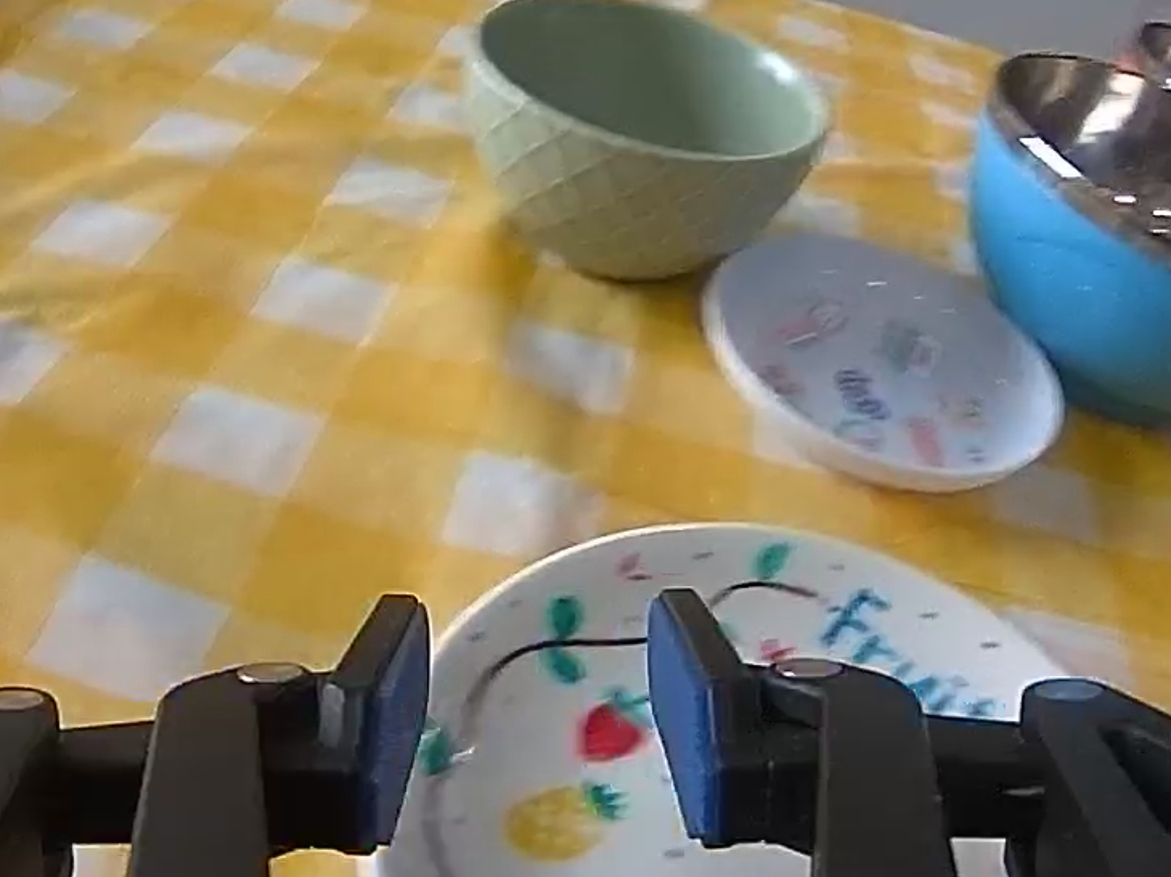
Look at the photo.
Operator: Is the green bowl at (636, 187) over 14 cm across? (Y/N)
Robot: N
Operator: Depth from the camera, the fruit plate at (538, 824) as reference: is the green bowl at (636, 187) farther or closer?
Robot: Farther
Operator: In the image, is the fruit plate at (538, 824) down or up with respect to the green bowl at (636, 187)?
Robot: Down
